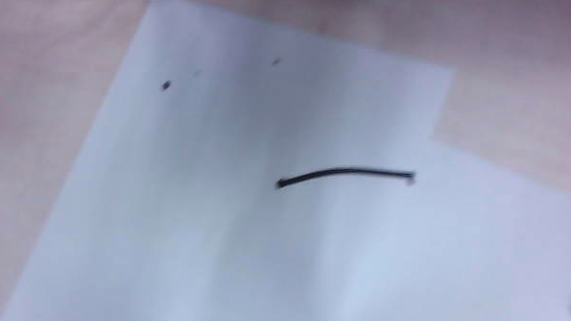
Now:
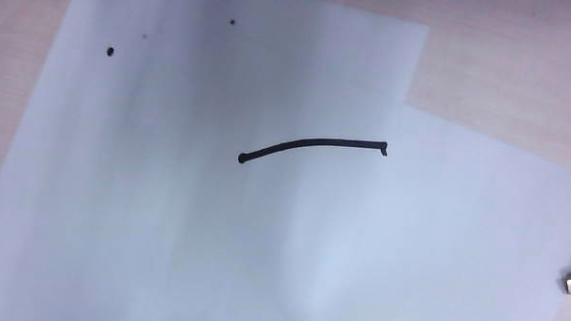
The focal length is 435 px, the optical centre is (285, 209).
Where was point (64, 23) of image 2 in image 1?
[126, 60]
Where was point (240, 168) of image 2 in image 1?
[277, 194]
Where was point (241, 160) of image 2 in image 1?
[279, 186]
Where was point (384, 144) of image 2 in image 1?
[411, 174]
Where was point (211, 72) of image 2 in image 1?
[254, 106]
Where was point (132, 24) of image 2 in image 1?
[186, 62]
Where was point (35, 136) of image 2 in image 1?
[96, 159]
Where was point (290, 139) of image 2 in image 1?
[325, 168]
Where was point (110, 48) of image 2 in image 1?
[166, 83]
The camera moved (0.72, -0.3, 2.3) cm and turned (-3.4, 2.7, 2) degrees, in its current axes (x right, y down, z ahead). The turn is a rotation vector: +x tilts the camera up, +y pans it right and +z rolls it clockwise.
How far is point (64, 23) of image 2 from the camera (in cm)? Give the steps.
In image 1: (126, 60)
Lens distortion: small
Without the rotation = (126, 60) rotated by (3.4, -2.7, -2) degrees = (93, 34)
Disparity in x = 93 - 64 = 29 px
Pixels from centre = 93 - 285 = -192 px
Depth = (focal length · move right - pixels from centre · move ahead) / disparity = (435 · 0.72 - (-192) · 2.3) / 29 = (313.2 - (-441.6)) / 29 = 754.8 / 29 = 26.0 cm
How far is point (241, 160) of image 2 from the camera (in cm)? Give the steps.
In image 1: (279, 186)
Lens distortion: small
Without the rotation = (279, 186) rotated by (3.4, -2.7, -2) degrees = (257, 161)
Disparity in x = 257 - 241 = 16 px
Pixels from centre = 257 - 285 = -28 px
Depth = (focal length · move right - pixels from centre · move ahead) / disparity = (435 · 0.72 - (-28) · 2.3) / 16 = (313.2 - (-64.4)) / 16 = 377.6 / 16 = 23.6 cm
